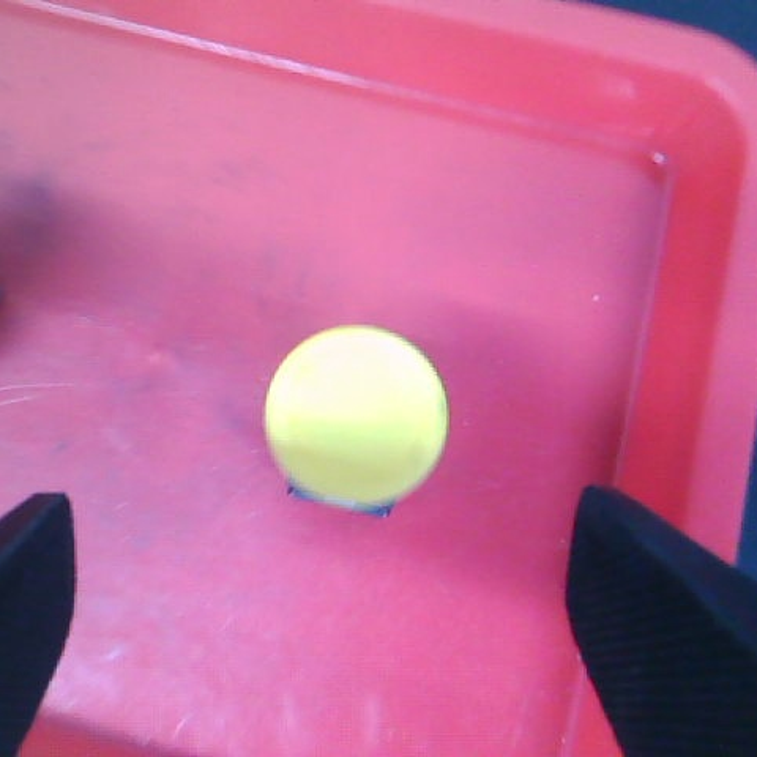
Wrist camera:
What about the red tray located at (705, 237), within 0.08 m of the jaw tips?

No

